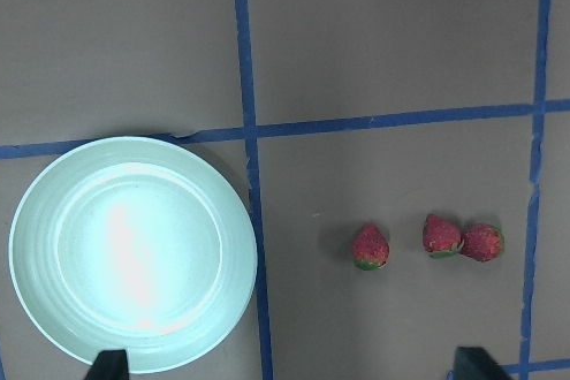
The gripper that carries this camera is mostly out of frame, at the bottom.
the red strawberry near (371, 250) left-right relation to gripper: right
end effector to the plate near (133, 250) axial: 286mm
the plate lateral side relative to the gripper: left
sensor-to-red strawberry near (371, 250) distance: 436mm
